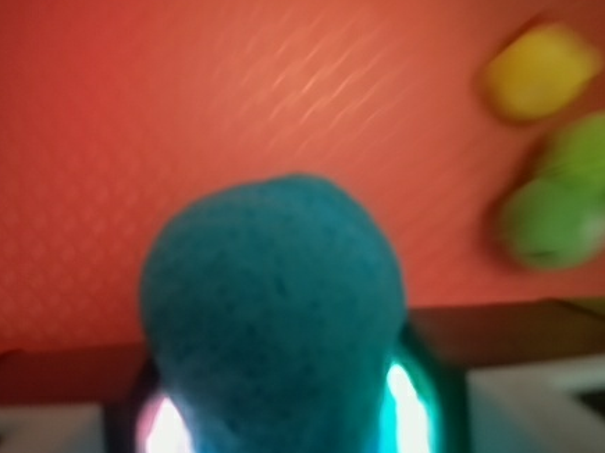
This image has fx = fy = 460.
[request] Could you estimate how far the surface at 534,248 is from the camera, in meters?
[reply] 0.169 meters.
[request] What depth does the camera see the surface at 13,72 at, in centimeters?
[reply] 17.2 centimeters.
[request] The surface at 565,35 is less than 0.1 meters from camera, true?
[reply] No.
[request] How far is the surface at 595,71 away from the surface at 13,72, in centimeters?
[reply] 24.6 centimeters.
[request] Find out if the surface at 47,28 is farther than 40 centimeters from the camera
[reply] No.
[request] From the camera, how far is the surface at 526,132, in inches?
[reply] 7.6 inches.
